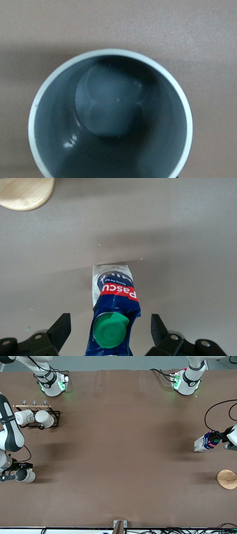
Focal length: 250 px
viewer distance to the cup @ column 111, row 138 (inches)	8.2
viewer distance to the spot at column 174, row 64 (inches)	8.3
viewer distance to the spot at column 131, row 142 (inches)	7.8
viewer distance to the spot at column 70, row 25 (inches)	8.2
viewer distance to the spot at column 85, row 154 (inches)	7.0
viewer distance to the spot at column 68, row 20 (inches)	8.2
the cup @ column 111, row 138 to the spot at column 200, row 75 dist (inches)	3.6
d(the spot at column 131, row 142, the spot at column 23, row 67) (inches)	4.3
